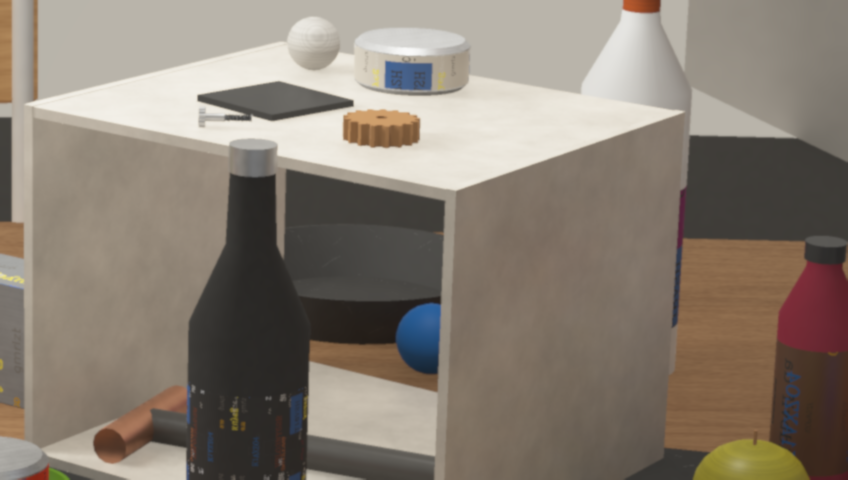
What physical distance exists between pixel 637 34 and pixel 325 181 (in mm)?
3873

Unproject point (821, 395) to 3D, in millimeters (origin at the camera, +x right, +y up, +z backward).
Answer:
(283, -111, -2026)

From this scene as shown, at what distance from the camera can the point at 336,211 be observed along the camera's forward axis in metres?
5.853

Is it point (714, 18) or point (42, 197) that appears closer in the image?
point (42, 197)

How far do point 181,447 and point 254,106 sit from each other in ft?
0.871

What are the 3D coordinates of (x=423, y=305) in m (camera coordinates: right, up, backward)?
(0.000, -0.052, -2.277)

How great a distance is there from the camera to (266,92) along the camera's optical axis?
203.4 centimetres

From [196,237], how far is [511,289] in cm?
37.5

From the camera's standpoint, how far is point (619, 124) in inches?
78.70

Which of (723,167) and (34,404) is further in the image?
(723,167)

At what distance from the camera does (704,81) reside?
7.087m

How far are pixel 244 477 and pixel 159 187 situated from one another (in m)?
0.418

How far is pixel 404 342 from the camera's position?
2264 mm

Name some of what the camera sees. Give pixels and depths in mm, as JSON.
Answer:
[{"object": "gear", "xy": [381, 128], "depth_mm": 1904}, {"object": "can", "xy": [411, 61], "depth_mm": 2053}]

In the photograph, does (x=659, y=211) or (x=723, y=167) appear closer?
(x=659, y=211)

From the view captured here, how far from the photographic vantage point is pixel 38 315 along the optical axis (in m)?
2.031

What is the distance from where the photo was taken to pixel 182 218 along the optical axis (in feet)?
7.067

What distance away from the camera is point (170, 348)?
85.45 inches
